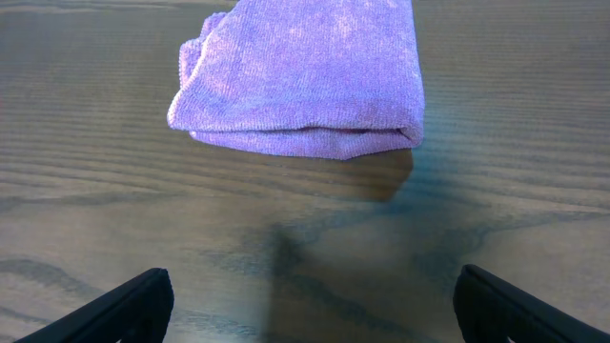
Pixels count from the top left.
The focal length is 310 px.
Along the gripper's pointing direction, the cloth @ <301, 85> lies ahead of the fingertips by 116 mm.
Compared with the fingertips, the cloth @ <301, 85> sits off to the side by 3 mm to the left.
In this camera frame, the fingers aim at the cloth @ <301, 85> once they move up.
